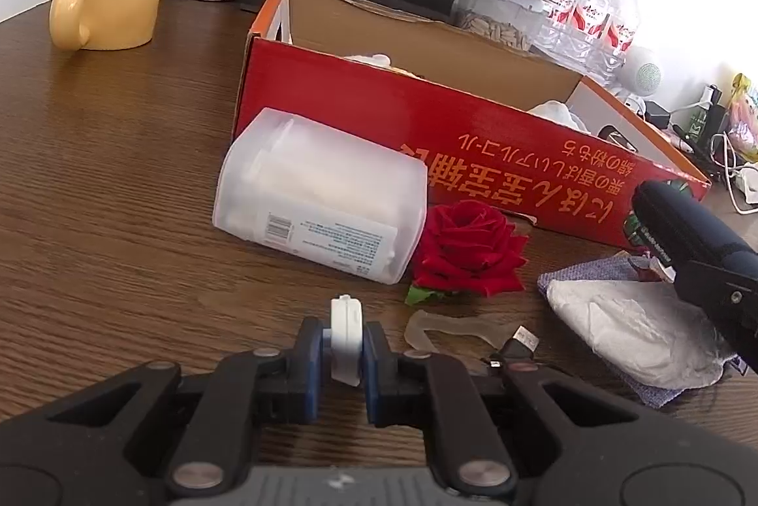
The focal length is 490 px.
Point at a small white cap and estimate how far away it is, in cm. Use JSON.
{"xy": [345, 332], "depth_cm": 14.1}
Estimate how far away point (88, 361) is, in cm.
13.8
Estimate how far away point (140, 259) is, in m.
0.183
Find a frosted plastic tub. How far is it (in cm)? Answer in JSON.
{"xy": [318, 201], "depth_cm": 18.9}
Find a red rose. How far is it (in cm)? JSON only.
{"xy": [469, 247], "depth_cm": 20.3}
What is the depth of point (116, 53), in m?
0.349
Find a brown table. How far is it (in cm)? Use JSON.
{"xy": [18, 233], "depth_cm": 17.1}
